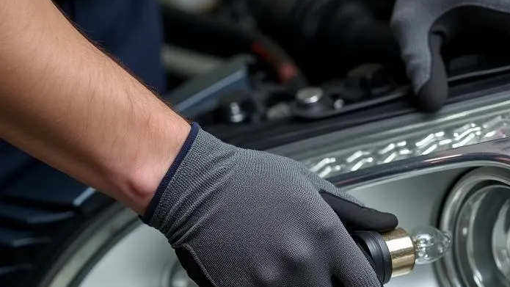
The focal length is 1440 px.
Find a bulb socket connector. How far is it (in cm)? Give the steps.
Position in the image: (387, 252)
Endpoints: (353, 233), (414, 267)
Apparent span = √((414 − 353)² + (267 − 233)²) = 70 px
Real span ≈ 4.5 cm
Depth = focal length × real span ÷ apparent span = 1440 × 4.5 ÷ 70 = 92.6 cm
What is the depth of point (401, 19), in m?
1.105
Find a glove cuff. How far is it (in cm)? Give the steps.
Position in the image: (169, 174)
Endpoints: (144, 222), (197, 124)
Apparent span = √((197 − 144)² + (222 − 124)²) = 111 px
Real span ≈ 7.3 cm
Depth = focal length × real span ÷ apparent span = 1440 × 7.3 ÷ 111 = 94.7 cm
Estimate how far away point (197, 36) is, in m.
1.551
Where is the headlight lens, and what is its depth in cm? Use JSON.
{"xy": [502, 256], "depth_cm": 99.4}
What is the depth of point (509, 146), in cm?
92.3
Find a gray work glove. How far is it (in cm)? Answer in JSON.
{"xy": [497, 4], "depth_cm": 106.8}
